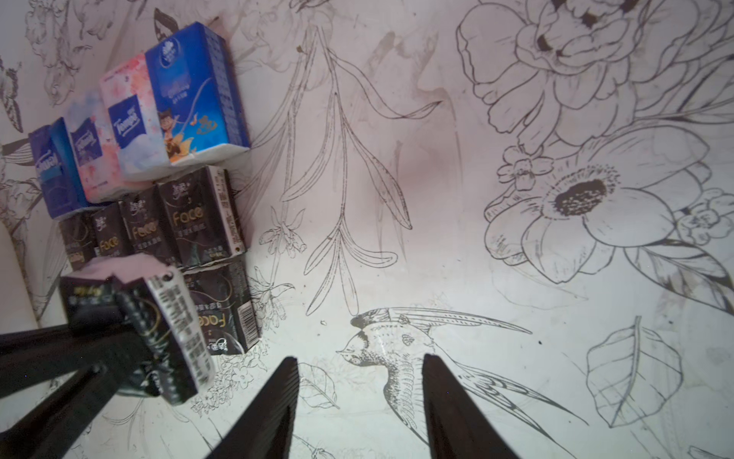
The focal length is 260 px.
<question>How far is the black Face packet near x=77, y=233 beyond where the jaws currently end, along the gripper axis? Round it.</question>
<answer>5 inches.</answer>
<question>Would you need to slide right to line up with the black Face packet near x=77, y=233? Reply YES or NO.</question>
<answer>NO.</answer>
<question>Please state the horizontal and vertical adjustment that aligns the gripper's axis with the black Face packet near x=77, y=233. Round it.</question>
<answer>10 inches left, then 1 inch down.</answer>
